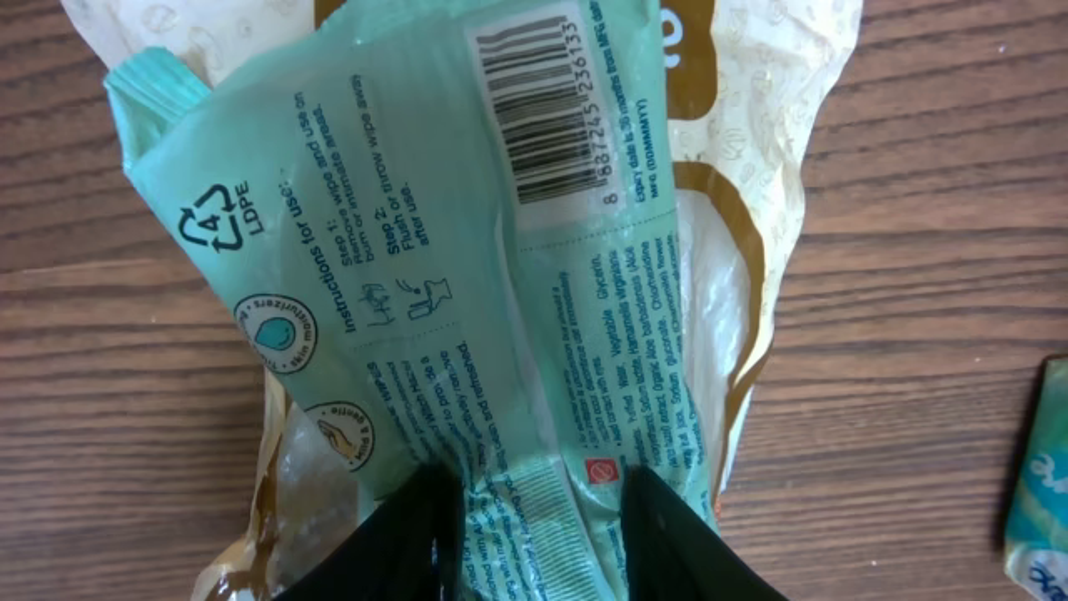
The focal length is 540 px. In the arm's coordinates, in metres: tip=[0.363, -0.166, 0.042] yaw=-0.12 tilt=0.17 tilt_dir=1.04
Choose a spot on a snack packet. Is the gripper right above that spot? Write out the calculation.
Snack packet: at (1037, 528)
Going straight down, the gripper lands at: (530, 494)
Gap right in the picture ~ 0.151 m
Gap up in the picture ~ -0.048 m
Picture right, in the arm's axes = (cos(yaw), sin(yaw)) = (cos(-0.12), sin(-0.12)) = (0.993, -0.120)
Picture up, in the arm's axes = (-sin(yaw), cos(yaw)) = (0.120, 0.993)
Move = gap right * picture right + gap up * picture up = 0.151 * (0.993, -0.120) + (-0.048) * (0.120, 0.993) = (0.144, -0.066) m
Target = tip + move = (0.363, -0.166) + (0.144, -0.066) = (0.507, -0.232) m
Distance to move = sqrt(0.144**2 + (-0.066)**2) = 0.158 m
Lined up (within 0.02 m)? 0.158 >= 0.02, so no
